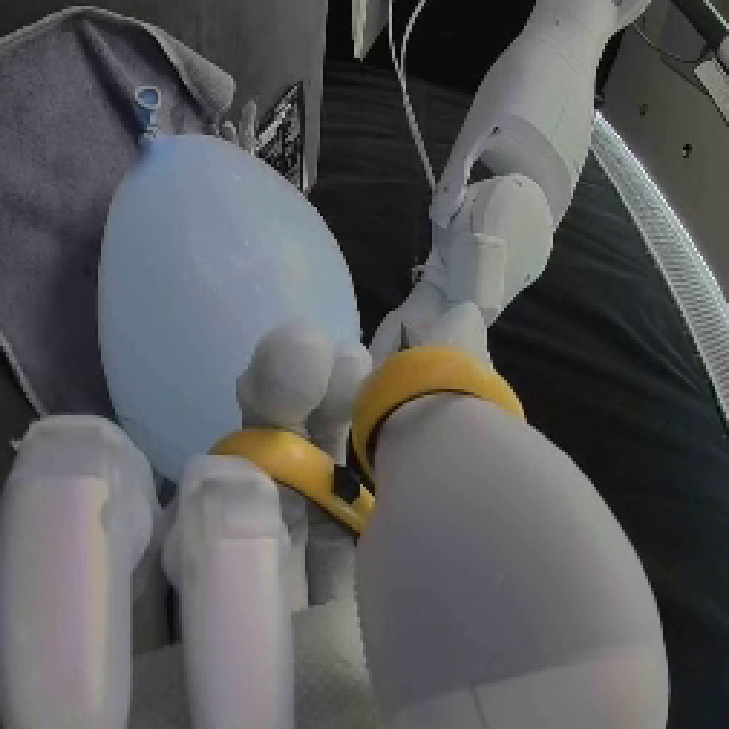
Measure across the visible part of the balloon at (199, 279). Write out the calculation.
Real size ≈ 13.0 cm
Edges: (103, 355), (303, 199)
Size in the image = √((303 − 103)² + (355 − 199)²) = 254 px
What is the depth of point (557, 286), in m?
1.317
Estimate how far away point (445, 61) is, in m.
2.137
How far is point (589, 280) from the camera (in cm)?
138.6
